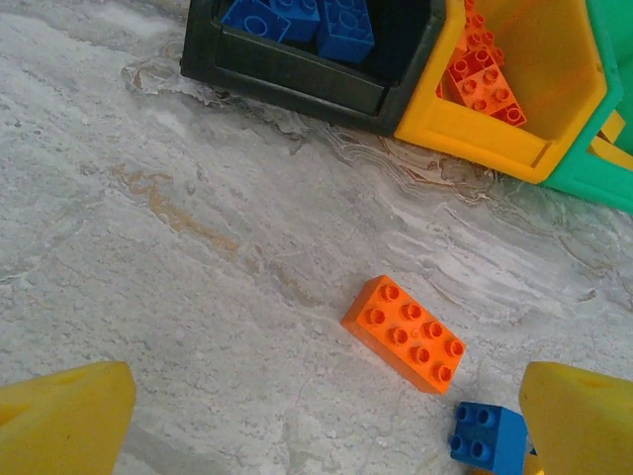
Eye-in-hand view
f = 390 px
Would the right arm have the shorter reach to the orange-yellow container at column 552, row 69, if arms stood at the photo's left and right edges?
yes
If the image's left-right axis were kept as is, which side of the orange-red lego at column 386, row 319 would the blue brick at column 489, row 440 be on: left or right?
right
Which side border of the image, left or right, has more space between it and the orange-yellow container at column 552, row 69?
left
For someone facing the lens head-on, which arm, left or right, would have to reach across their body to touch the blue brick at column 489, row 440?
right
